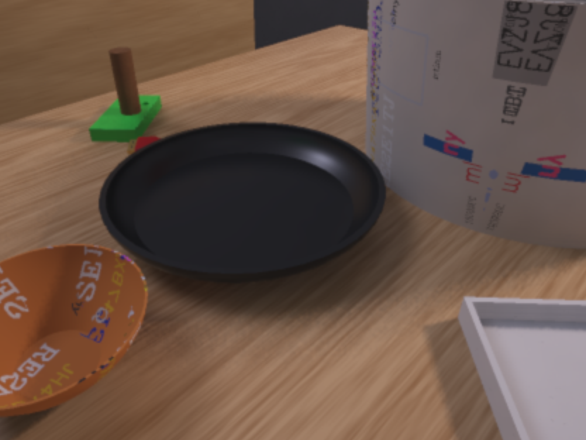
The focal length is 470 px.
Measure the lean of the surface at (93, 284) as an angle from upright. around 39 deg
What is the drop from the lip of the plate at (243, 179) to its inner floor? around 0.8 inches
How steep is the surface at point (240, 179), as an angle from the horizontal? around 0 deg
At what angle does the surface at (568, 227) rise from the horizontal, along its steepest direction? around 85 deg
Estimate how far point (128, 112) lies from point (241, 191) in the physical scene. around 6.7 inches
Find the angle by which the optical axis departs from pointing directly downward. around 54 deg
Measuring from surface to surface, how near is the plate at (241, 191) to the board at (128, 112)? around 2.3 inches
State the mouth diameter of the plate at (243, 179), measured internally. around 7.1 inches
